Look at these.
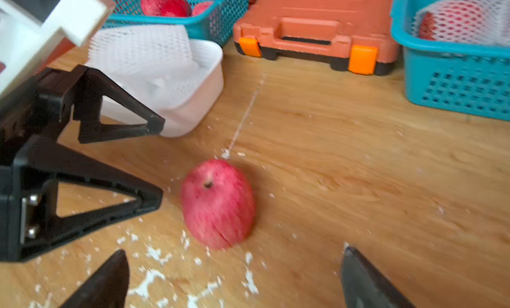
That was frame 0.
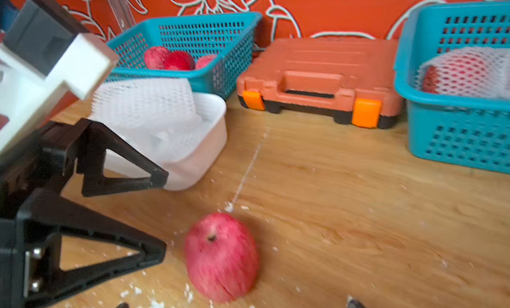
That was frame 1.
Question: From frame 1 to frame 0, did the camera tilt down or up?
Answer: down

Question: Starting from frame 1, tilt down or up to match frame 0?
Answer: down

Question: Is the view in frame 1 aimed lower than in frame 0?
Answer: no

